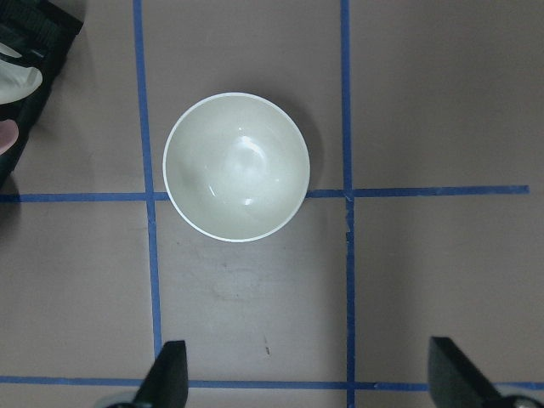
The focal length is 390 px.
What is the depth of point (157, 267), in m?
0.487
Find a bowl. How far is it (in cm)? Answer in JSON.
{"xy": [236, 161], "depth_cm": 46.5}
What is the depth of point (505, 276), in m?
0.466
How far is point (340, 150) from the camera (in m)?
0.461
